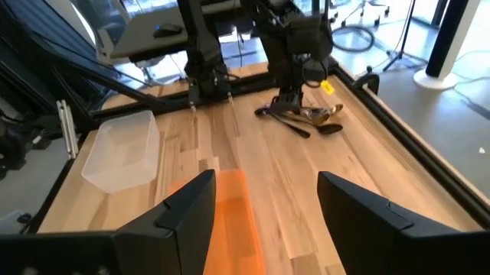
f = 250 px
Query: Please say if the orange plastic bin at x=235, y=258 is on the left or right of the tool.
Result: Left
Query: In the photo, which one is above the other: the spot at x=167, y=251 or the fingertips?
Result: The fingertips
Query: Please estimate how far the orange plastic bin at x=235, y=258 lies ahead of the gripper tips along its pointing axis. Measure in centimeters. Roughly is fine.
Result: About 19cm
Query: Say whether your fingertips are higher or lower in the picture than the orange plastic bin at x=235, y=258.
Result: Higher
